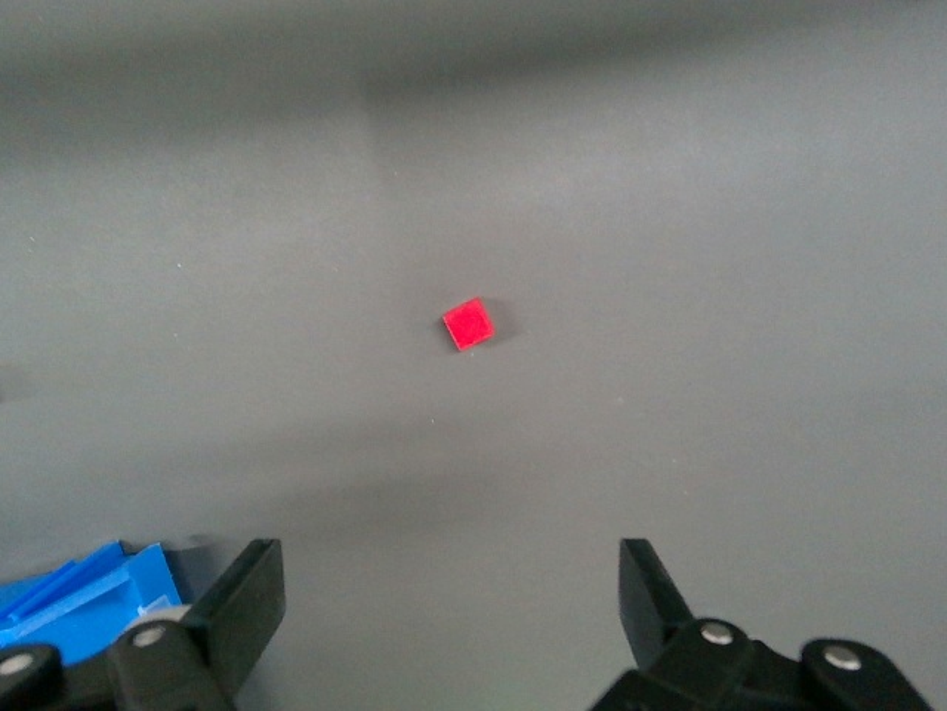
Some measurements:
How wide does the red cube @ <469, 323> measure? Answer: Around 4.4 centimetres across.
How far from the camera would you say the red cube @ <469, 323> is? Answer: Maybe 55.2 centimetres.
